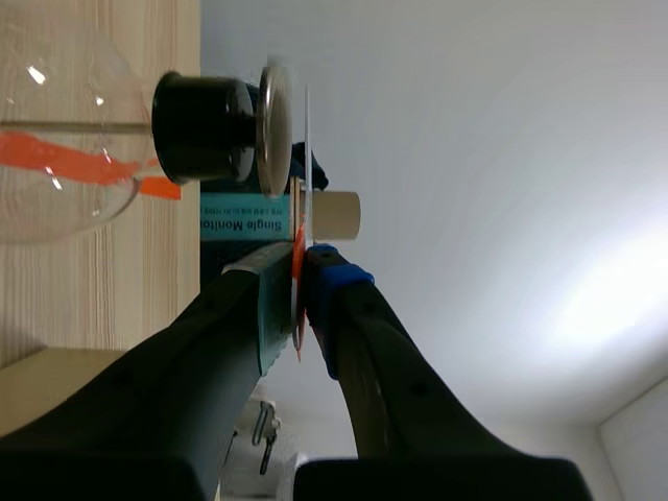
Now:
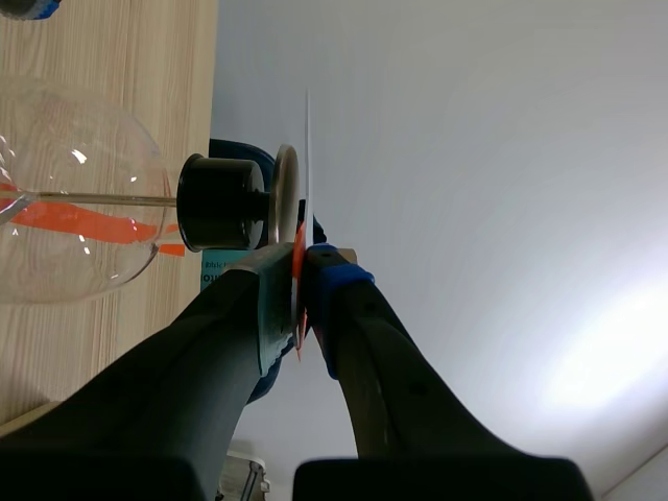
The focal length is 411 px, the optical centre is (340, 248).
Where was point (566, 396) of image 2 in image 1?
[568, 334]
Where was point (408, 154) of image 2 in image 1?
[413, 90]
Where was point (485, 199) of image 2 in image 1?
[494, 137]
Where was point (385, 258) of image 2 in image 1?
[389, 201]
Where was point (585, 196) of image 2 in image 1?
[598, 131]
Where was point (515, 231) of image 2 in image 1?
[523, 169]
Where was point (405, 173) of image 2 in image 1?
[410, 110]
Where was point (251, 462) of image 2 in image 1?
[261, 402]
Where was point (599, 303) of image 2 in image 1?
[606, 242]
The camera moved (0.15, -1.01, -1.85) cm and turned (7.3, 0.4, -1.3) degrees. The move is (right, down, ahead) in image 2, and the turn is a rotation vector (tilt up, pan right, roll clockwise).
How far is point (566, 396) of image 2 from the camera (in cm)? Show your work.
In image 1: (568, 334)
Lens distortion: small
Corrected for the turn = (568, 334) rotated by (-7.3, -0.4, 1.3) degrees = (570, 395)
Shift in x = 570 − 566 = 4 px, too small to triangulate
Depth by eye ≈ 159.9 cm
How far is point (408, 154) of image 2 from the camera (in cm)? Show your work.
In image 1: (413, 90)
Lens distortion: small
Corrected for the turn = (413, 90) rotated by (-7.3, -0.4, 1.3) degrees = (410, 149)
Shift in y = 149 − 154 = -5 px, too small to triangulate
Depth by eye ≈ 97.8 cm
